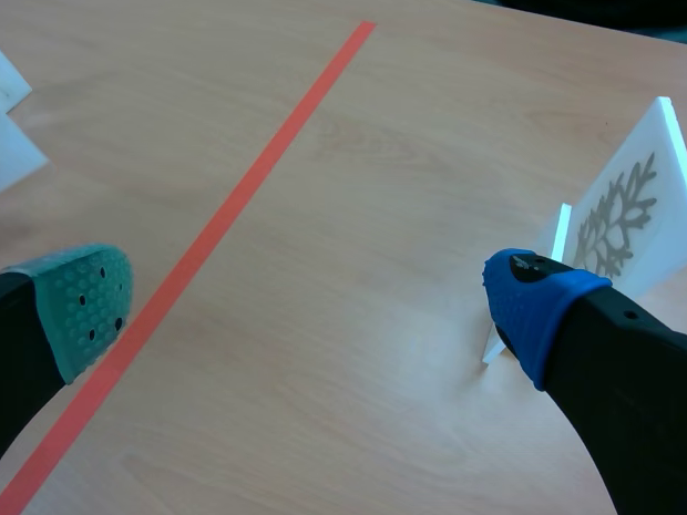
**Question:** Of the spot at <527, 37> and the spot at <404, 247>, which one is farther from the camera?
**Answer:** The spot at <527, 37>.

**Question:** How far is the spot at <226, 410> from where the picture was taken? No need to be exact.
**Answer:** 307mm.

**Question:** I'd like to know which is nearer the camera: the spot at <167, 348> or the spot at <508, 481>.
**Answer:** The spot at <508, 481>.

**Question:** Find the distance between the spot at <123, 337> and the camera. No need to be exact.
**Answer:** 335mm.

**Question:** Tell me how far it is between the spot at <226, 410> and the spot at <167, 348>. No need to be exact.
**Answer:** 68mm.

**Question:** Depth reading at the spot at <326, 234>? No need to be exact.
**Answer:** 378mm.

**Question:** Any idea how far the spot at <508, 481> is from the spot at <326, 234>? No need to be exact.
**Answer:** 229mm.

